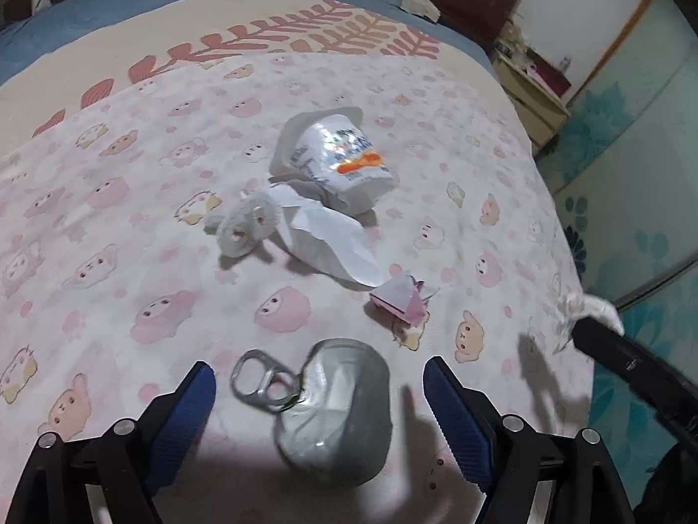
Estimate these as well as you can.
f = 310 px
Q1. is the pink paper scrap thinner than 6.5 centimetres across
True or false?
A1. true

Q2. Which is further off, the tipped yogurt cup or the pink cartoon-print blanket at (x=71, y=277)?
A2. the tipped yogurt cup

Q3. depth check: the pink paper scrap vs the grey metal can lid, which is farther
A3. the pink paper scrap

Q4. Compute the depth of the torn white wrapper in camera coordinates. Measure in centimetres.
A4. approximately 16.1 centimetres

